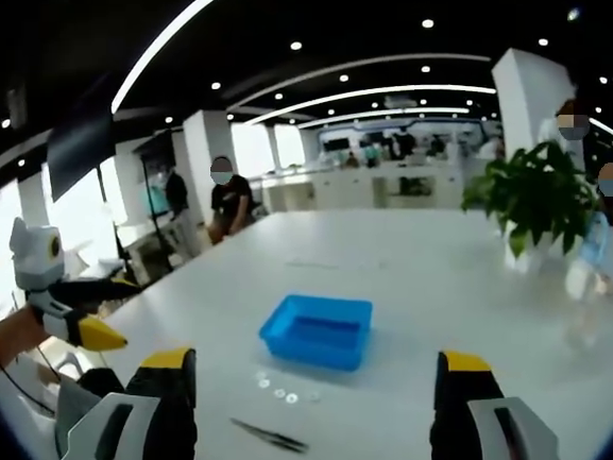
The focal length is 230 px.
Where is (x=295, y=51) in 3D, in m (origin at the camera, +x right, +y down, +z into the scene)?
(-0.175, -2.480, 2.390)

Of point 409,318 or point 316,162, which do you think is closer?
point 409,318

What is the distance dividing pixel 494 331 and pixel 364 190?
2.466 m

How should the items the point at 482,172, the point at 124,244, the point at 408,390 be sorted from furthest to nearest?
the point at 482,172
the point at 124,244
the point at 408,390

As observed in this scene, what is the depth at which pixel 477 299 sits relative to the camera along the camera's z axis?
0.359m

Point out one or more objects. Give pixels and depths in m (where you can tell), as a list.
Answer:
- tweezers [270, 437]
- washers [281, 393]: 0.268 m
- container [317, 330]: 0.390 m

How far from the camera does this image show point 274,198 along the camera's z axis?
3501mm

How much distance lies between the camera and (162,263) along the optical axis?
83.44 inches

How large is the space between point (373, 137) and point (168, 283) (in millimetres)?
4898

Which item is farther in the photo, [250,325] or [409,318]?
[250,325]

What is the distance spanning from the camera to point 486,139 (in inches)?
140.81

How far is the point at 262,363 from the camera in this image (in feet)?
1.084

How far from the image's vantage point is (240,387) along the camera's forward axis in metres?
0.284

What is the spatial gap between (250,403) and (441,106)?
5.865 m

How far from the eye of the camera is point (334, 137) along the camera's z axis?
16.074ft

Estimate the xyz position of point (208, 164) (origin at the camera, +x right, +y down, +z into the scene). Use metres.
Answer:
(-1.681, -1.144, 3.500)

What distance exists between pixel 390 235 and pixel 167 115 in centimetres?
408.3

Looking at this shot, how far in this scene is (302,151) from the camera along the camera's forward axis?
510.7 centimetres
